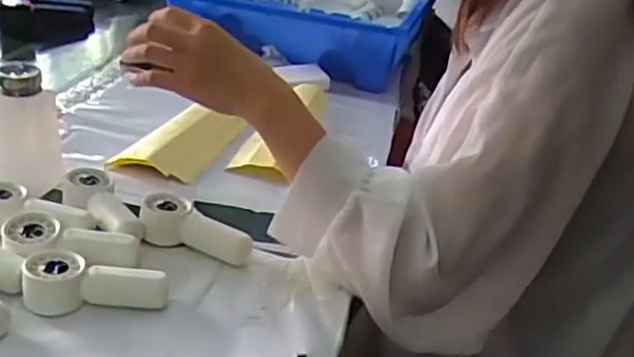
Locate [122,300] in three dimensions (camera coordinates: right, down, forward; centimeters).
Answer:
(-15.3, 9.7, 52.1)

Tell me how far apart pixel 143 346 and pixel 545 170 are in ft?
1.114

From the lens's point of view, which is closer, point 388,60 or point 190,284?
point 190,284

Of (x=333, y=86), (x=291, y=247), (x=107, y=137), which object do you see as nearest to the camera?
(x=291, y=247)

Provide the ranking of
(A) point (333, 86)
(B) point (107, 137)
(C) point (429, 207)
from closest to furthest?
(C) point (429, 207)
(B) point (107, 137)
(A) point (333, 86)

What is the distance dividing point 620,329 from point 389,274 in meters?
0.269

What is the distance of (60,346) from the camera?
0.479 metres

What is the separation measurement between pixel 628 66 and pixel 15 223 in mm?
511

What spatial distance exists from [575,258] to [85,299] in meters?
0.441

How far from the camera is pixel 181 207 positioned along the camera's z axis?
2.037ft

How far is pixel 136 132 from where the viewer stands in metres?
0.845

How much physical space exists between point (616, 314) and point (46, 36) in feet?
3.368

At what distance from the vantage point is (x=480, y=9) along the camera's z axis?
58.6 centimetres

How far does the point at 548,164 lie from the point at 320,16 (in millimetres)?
507

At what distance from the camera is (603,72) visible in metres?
0.521

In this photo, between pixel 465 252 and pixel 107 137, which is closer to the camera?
pixel 465 252

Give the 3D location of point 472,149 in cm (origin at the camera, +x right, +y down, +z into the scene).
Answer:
(12.0, -2.2, 52.8)

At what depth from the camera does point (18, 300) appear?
510mm

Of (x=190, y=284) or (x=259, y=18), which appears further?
(x=259, y=18)

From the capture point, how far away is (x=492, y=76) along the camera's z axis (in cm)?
54.7

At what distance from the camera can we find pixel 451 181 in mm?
529

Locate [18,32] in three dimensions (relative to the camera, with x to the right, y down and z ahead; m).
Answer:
(-0.539, -0.264, 1.195)

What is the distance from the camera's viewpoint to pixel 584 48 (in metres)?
0.511
